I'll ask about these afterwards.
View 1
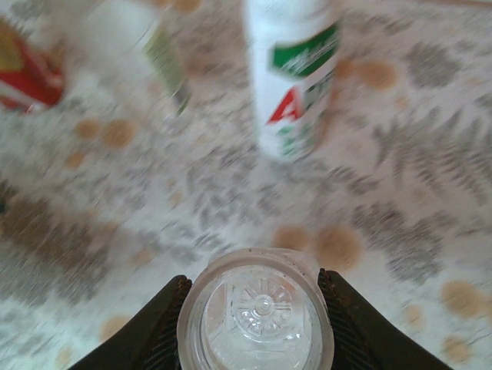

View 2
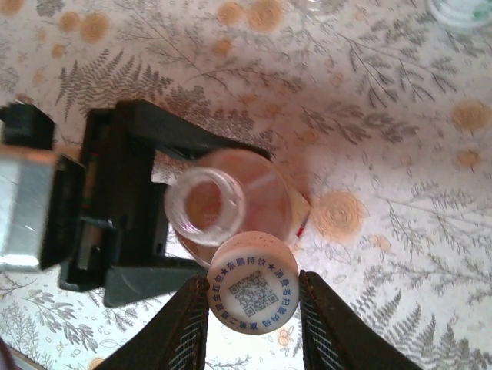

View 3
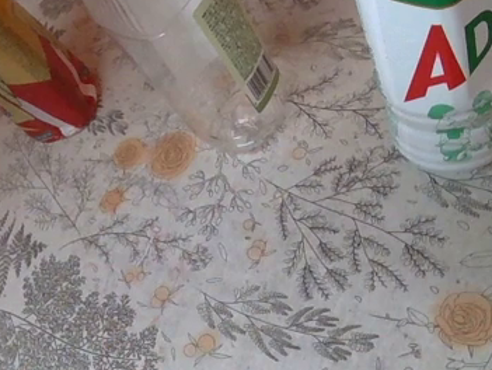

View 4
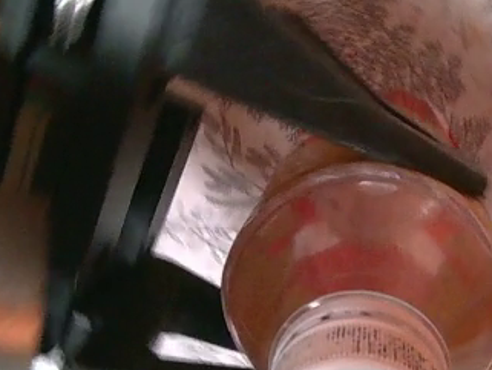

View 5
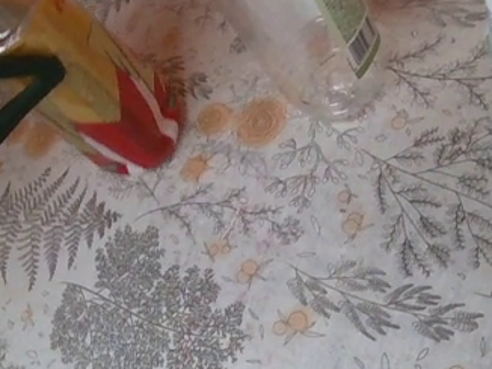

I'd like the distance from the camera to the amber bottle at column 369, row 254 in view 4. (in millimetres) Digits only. 111
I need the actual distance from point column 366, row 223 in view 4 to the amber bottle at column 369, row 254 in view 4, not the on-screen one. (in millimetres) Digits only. 7
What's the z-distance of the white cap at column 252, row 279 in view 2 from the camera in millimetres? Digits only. 89
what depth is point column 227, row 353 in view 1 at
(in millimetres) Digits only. 80
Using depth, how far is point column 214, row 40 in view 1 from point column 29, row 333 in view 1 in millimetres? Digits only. 361
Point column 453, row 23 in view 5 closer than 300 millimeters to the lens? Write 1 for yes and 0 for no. 0
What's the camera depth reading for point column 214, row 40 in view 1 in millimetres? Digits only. 364
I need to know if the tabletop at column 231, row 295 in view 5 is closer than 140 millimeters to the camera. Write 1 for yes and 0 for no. 0
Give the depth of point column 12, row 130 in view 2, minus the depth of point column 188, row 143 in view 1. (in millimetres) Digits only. -213
